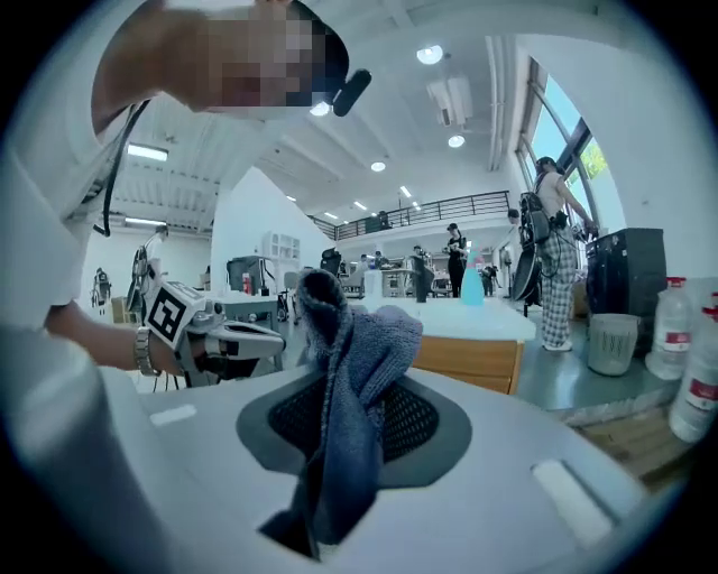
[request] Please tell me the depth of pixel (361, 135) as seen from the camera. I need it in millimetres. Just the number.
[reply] 4888
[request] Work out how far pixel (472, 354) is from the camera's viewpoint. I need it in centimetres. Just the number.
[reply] 26.7
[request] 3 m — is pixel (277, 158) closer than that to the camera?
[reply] no
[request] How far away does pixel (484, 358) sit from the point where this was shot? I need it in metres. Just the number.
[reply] 0.255
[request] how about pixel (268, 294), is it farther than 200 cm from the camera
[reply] no
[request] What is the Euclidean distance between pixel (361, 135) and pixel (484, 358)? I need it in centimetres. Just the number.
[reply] 703.2
